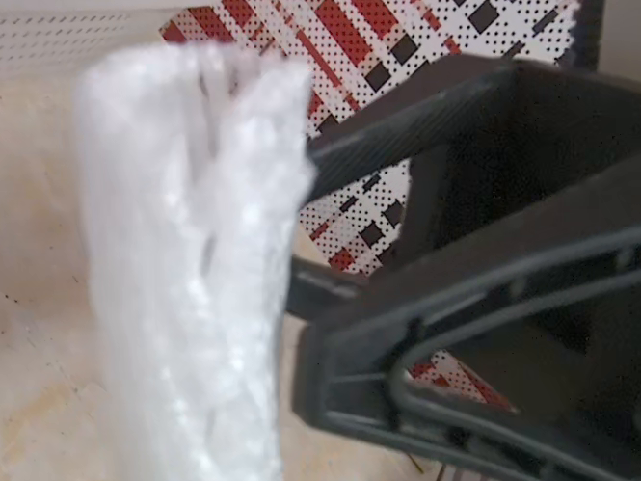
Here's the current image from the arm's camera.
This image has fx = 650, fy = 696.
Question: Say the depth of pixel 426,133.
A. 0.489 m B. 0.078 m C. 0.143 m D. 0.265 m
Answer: C. 0.143 m

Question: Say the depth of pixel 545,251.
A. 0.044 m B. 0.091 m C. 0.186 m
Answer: B. 0.091 m

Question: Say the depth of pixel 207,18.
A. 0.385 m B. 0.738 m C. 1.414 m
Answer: B. 0.738 m

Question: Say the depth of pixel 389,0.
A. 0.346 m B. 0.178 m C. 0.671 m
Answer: C. 0.671 m

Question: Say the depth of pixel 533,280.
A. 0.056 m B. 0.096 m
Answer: B. 0.096 m

